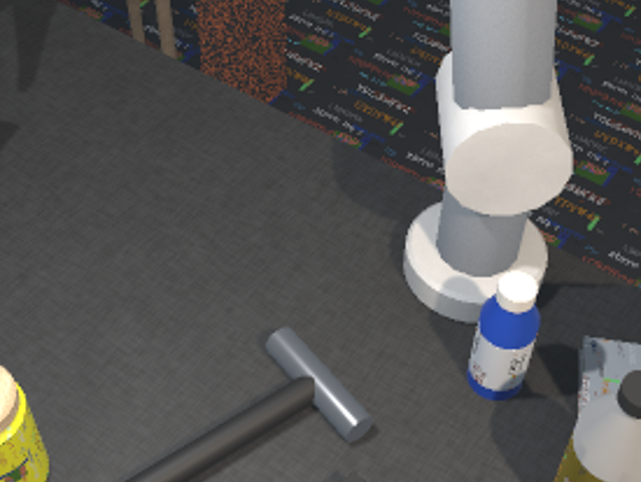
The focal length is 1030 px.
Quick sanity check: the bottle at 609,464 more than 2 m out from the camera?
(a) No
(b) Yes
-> (a) No
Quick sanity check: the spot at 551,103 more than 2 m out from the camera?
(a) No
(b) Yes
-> (a) No
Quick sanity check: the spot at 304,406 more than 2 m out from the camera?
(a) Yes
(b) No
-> (b) No
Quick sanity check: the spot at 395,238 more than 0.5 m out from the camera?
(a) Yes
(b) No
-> (a) Yes
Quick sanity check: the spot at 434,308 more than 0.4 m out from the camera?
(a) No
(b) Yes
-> (b) Yes
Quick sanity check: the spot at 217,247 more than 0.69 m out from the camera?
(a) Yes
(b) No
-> (a) Yes
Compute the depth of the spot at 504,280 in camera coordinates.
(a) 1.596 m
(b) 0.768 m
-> (b) 0.768 m
